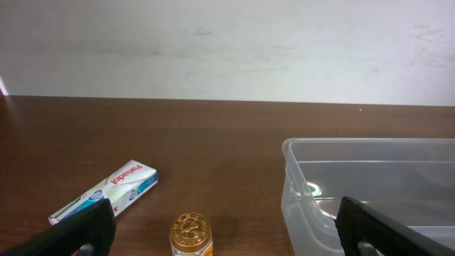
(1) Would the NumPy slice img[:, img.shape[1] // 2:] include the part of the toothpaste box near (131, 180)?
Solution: no
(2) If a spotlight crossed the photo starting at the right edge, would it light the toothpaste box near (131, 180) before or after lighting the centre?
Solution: after
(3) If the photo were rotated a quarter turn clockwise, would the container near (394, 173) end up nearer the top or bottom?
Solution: bottom
